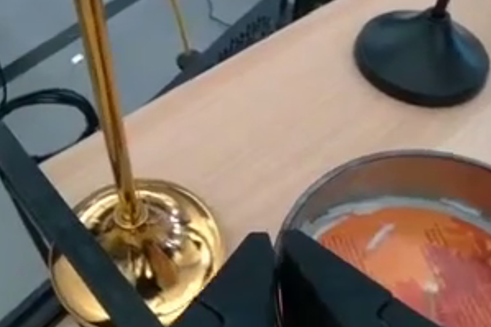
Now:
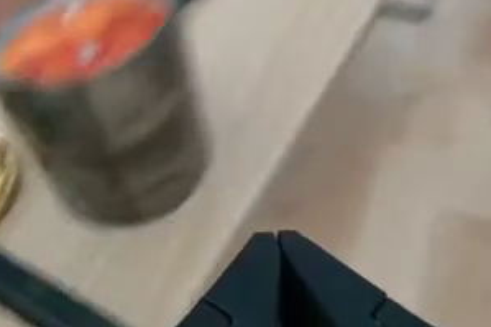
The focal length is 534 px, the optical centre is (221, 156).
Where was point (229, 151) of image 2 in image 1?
out of view
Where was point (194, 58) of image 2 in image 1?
hidden
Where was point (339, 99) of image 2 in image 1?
out of view
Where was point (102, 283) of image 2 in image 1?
out of view
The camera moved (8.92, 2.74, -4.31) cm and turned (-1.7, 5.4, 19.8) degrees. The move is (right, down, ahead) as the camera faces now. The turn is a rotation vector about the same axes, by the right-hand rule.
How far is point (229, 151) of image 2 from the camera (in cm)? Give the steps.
Match in image 1: out of view, so can't triangulate
Estimated depth ≈ 24.3 cm
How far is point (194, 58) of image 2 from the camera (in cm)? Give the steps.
Match in image 1: hidden, so can't triangulate
Estimated depth ≈ 28.1 cm
